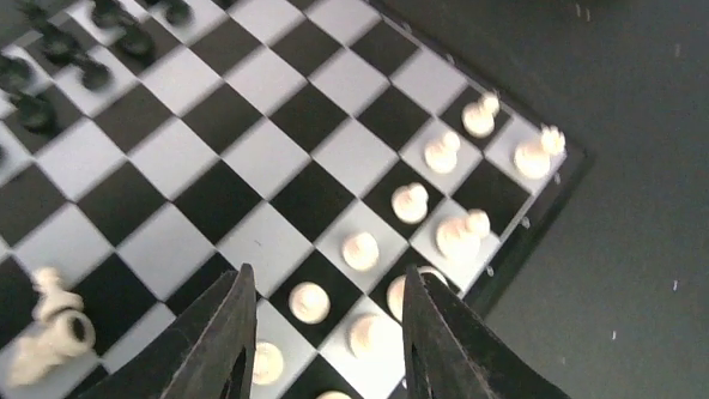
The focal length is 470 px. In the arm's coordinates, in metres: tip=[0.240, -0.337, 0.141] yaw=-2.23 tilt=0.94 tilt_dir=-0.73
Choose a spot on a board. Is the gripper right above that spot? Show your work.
Board: pixel (262, 140)
Spot straight below the gripper: (307, 342)
Offset right in the image ≈ -0.026 m
Offset up in the image ≈ 0.094 m
Image right, in the arm's axes = (cos(yaw), sin(yaw)) = (cos(-2.23), sin(-2.23)) = (-0.612, -0.790)
Image up, in the arm's axes = (-sin(yaw), cos(yaw)) = (0.790, -0.612)
Move = offset right · image right + offset up · image up = -0.026 · (-0.612, -0.790) + 0.094 · (0.790, -0.612) = (0.090, -0.037) m
New position = tip + move = (0.240, -0.337) + (0.090, -0.037) = (0.330, -0.374) m
Distance to move = √(0.090² + (-0.037)²) = 0.097 m
Lined up (within 0.02 m)? 0.097 ≥ 0.02, so no
